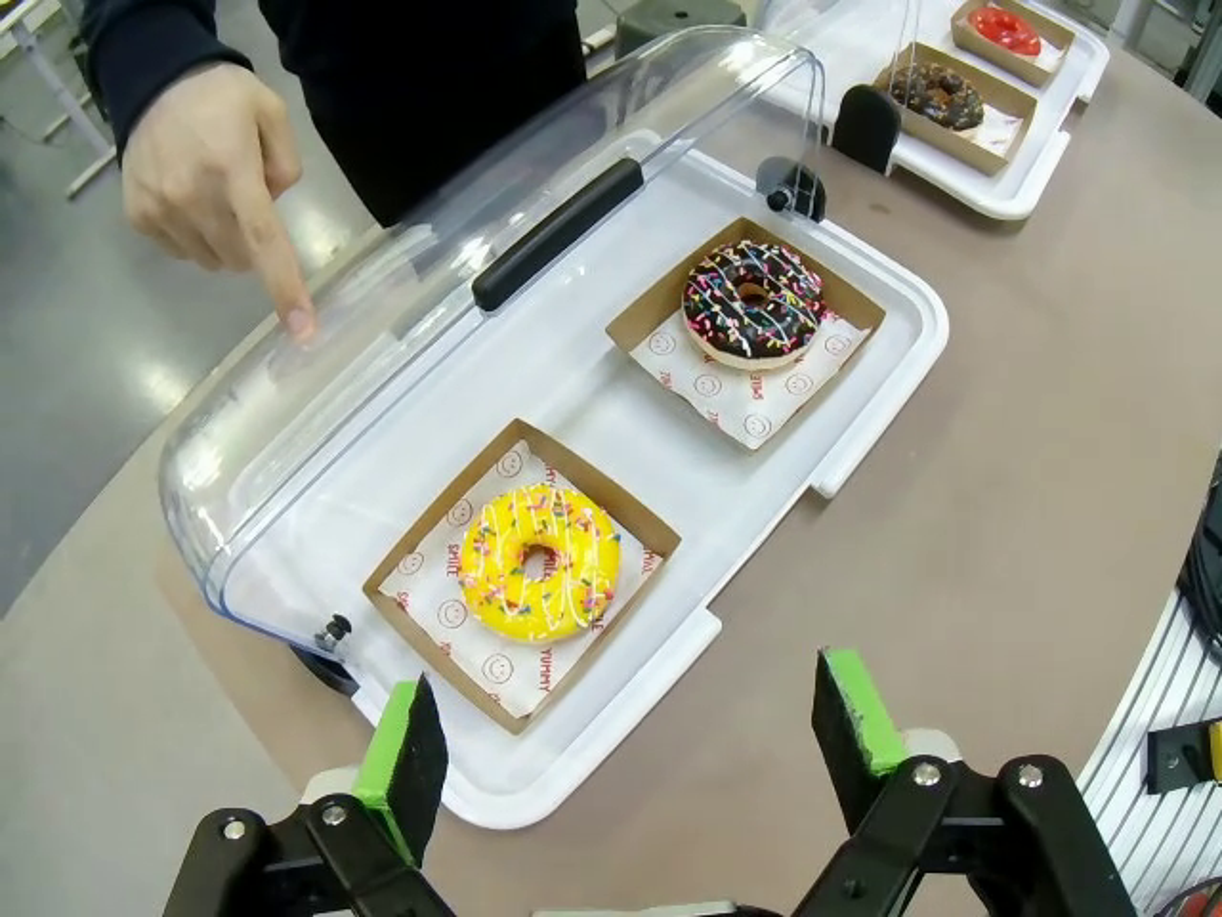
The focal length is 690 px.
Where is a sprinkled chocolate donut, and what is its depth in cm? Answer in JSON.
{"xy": [753, 300], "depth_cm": 43.8}
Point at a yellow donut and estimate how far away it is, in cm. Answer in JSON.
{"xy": [527, 610], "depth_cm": 37.1}
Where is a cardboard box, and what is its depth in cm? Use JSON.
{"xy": [587, 478], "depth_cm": 41.4}
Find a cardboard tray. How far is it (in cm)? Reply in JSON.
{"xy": [995, 90], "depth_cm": 53.4}
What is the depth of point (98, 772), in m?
1.225
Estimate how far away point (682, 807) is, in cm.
35.7
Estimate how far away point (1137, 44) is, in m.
1.672
